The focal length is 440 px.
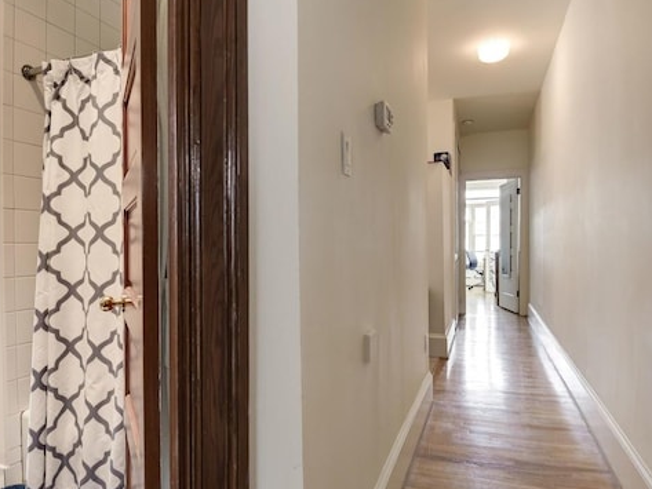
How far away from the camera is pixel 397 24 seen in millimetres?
1975

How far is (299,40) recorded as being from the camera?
3.05 ft

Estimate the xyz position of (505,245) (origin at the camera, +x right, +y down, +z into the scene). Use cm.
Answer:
(285, 3, 708)

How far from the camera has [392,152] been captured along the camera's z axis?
6.12 feet

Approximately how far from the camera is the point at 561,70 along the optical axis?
3.58m

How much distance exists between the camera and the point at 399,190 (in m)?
1.99

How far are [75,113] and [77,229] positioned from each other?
0.50m

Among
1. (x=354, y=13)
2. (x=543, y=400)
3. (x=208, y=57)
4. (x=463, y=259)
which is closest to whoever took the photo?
(x=208, y=57)

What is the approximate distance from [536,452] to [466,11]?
9.79 feet

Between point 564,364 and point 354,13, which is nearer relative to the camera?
point 354,13

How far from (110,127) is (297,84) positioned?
123 centimetres

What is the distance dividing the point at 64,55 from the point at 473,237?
13.3 metres

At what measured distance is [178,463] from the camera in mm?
868

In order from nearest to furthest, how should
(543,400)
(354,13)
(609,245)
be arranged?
(354,13) < (609,245) < (543,400)

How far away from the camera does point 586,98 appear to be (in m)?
2.77

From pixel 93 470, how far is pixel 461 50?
4.04 m

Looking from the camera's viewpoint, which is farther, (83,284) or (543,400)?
(543,400)

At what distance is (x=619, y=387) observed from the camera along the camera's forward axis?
2.07 metres

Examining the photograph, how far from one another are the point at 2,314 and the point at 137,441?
1204 mm

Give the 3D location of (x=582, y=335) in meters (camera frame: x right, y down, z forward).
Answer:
(1.67, 0.60, 2.89)

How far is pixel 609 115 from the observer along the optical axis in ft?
7.42

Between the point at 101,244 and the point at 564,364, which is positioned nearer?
the point at 101,244

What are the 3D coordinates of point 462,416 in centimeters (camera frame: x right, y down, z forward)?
(83, 106, 268)
